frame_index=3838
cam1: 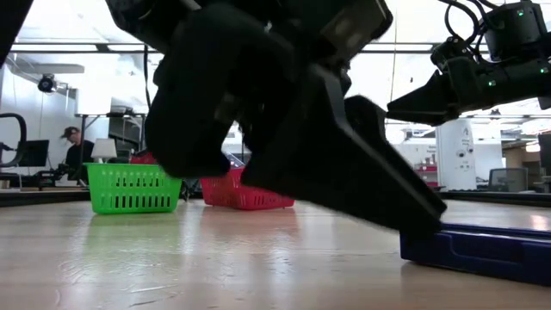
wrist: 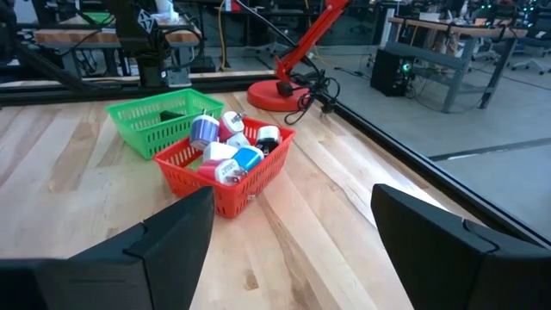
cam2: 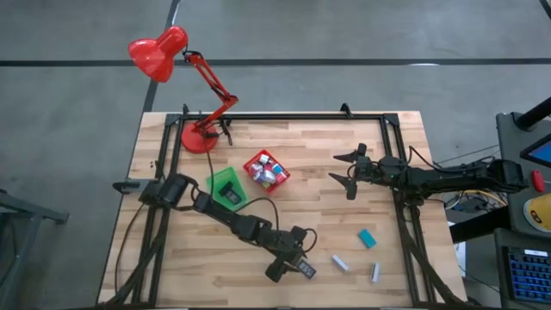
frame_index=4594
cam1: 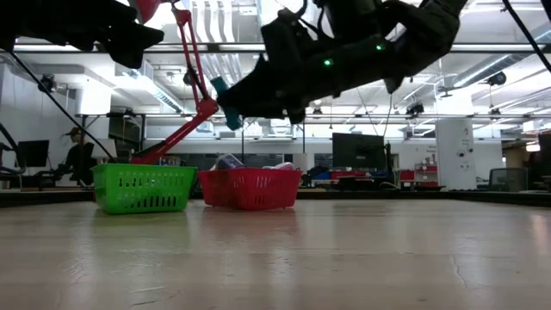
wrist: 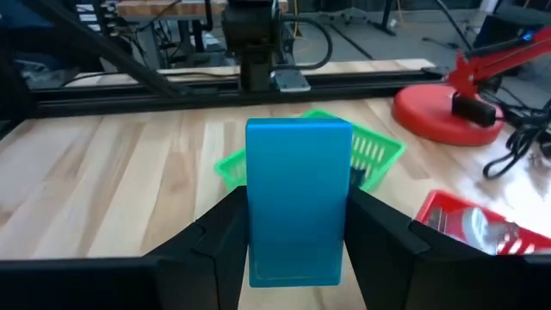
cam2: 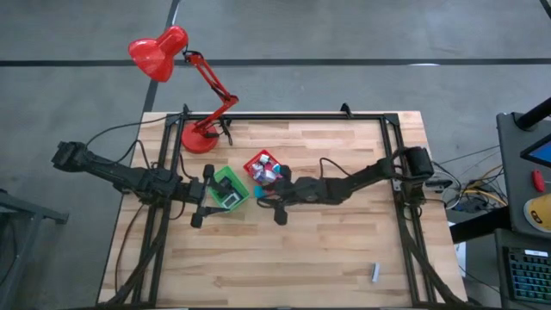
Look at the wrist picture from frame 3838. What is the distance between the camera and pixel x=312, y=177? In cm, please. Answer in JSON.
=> {"result_cm": 39.0}
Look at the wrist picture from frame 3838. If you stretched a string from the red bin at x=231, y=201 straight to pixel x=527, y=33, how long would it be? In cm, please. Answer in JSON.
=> {"result_cm": 403.2}
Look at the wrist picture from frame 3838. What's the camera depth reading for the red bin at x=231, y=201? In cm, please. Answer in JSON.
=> {"result_cm": 28.7}
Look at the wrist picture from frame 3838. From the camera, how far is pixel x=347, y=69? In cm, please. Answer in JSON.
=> {"result_cm": 432.2}
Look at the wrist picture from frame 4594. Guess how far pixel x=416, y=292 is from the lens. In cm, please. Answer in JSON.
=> {"result_cm": 5.9}
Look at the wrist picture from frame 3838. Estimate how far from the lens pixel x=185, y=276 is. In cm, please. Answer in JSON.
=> {"result_cm": 7.9}
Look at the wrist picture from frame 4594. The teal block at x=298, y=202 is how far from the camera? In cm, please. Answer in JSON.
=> {"result_cm": 9.9}
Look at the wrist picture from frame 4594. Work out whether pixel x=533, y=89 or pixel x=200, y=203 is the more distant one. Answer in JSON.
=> {"result": "pixel x=533, y=89"}
